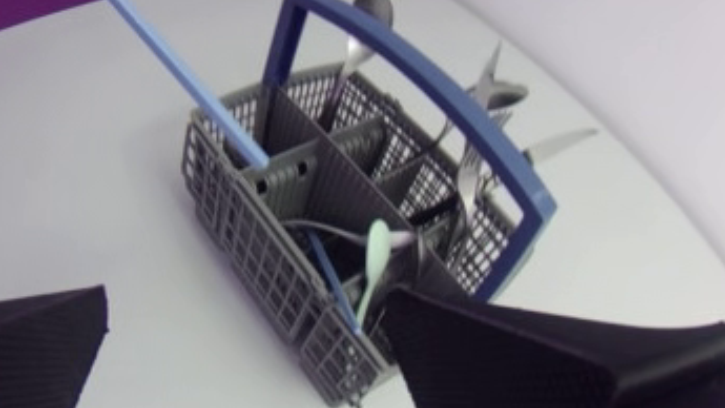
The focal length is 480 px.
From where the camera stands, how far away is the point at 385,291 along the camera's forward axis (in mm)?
308

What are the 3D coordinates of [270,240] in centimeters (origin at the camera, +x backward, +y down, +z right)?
(-28.5, 2.2, -5.5)

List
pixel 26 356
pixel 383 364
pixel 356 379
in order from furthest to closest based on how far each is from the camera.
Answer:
1. pixel 356 379
2. pixel 383 364
3. pixel 26 356

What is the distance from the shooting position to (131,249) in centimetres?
35.9

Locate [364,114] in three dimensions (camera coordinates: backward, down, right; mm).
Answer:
(-404, -76, 3)

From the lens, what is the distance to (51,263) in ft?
1.07

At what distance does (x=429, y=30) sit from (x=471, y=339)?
0.70m

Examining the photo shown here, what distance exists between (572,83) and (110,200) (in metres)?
0.70

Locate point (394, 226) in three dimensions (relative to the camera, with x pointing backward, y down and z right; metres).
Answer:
(-0.311, 0.014, 0.021)

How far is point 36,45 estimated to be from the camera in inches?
18.60

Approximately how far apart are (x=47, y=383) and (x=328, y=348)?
0.743 ft

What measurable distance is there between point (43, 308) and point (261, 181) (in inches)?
10.45

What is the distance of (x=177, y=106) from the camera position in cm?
47.0

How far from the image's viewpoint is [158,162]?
420mm

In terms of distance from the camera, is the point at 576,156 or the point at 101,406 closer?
the point at 101,406

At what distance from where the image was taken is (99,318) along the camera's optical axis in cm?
9.1

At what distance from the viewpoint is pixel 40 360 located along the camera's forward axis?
2.43 inches

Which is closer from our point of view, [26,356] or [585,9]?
[26,356]

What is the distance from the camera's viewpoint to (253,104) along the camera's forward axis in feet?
1.17

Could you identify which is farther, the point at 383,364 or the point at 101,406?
the point at 101,406

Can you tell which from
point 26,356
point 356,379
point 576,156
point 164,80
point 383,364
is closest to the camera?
point 26,356

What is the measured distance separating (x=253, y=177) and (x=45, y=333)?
0.26 meters

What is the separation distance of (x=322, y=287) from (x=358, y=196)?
0.09 m
